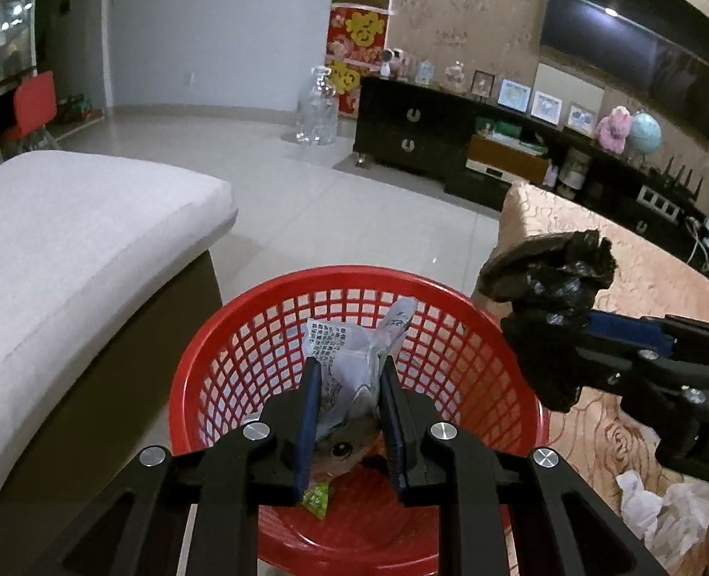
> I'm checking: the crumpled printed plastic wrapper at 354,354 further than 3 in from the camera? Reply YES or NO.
YES
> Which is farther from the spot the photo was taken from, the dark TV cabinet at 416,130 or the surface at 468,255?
The dark TV cabinet at 416,130
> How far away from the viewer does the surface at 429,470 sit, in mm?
Approximately 68 mm
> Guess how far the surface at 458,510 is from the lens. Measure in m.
Approximately 0.052 m
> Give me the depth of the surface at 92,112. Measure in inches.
Approximately 92.7 in
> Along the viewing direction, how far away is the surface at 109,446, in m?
Approximately 0.340 m
